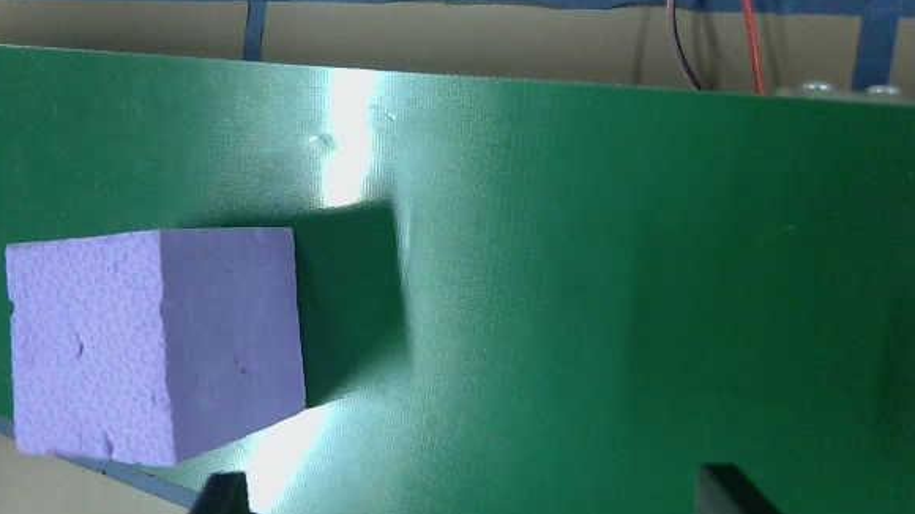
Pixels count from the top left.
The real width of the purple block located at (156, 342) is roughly 8.0 cm.
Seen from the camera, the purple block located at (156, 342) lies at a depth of 18.0 cm.
